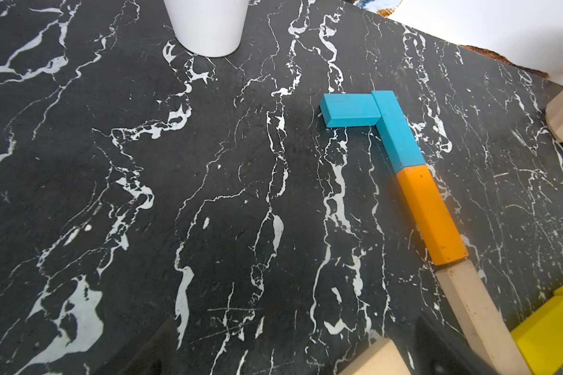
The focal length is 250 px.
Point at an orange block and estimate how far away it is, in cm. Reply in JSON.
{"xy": [433, 220], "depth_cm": 21.7}
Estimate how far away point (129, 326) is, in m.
0.147
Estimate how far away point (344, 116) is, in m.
0.241
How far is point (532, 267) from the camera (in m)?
0.242
